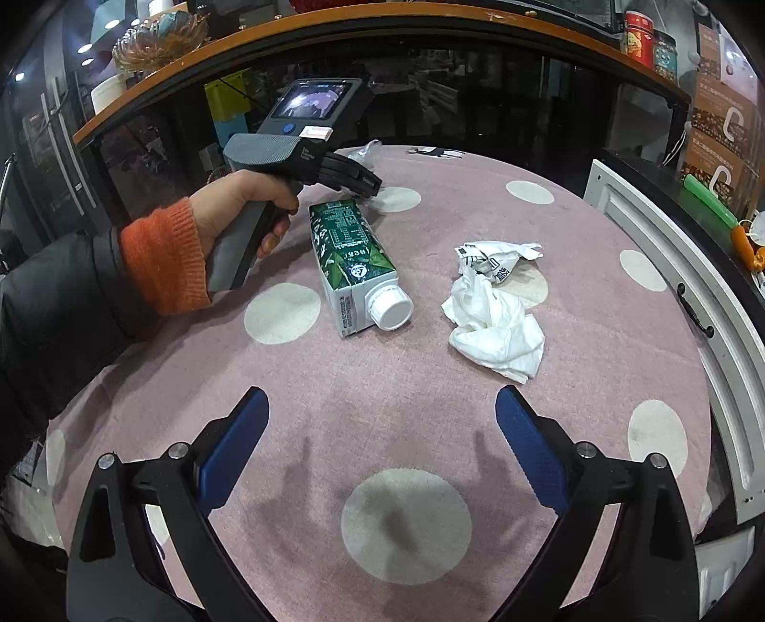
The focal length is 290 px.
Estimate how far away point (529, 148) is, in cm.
104.2
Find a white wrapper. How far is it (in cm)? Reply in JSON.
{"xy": [492, 310], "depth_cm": 18.8}
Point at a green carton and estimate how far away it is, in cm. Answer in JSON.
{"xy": [352, 263], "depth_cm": 18.7}
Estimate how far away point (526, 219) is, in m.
0.302
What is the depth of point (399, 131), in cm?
101.0
